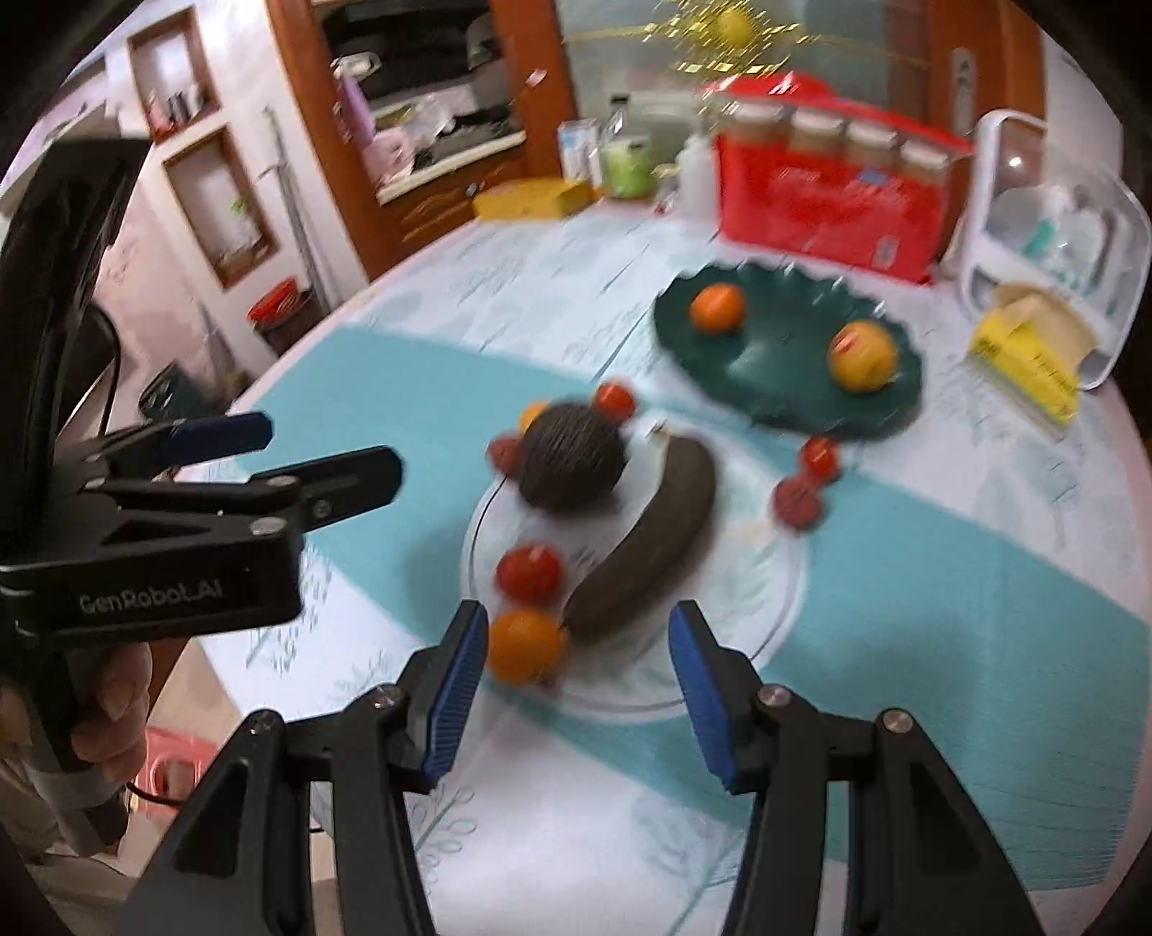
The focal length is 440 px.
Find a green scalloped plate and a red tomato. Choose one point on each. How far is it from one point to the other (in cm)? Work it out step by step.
Green scalloped plate: pixel (778, 375), depth ≈ 30.7 cm
Red tomato: pixel (530, 573), depth ≈ 22.1 cm
Difference in the image plane ≈ 22.3 cm
Depth difference = 30.7 - 22.1 = 8.6 cm
Straight-line distance = √(difference in the image plane² + depth difference²) = √(22.3² + 8.6²) = 23.9 cm
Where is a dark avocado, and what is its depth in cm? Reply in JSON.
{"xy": [569, 461], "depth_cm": 23.1}
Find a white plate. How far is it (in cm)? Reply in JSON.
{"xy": [764, 598], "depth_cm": 21.7}
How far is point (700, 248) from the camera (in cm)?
46.9
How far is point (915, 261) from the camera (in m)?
0.358
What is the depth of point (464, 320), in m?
0.436
